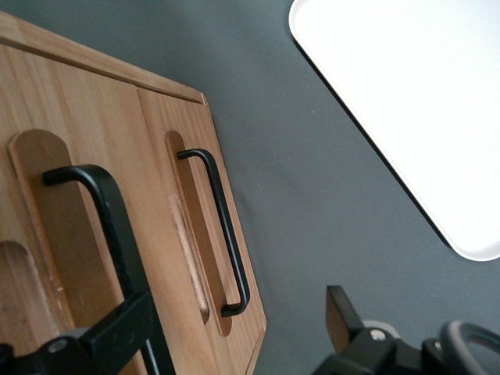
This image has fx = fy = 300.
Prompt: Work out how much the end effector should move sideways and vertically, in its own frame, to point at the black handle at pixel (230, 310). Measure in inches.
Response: The gripper should go 0.6 in left and 3.5 in down.

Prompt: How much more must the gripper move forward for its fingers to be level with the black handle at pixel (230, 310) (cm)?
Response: Approximately 13.9 cm.

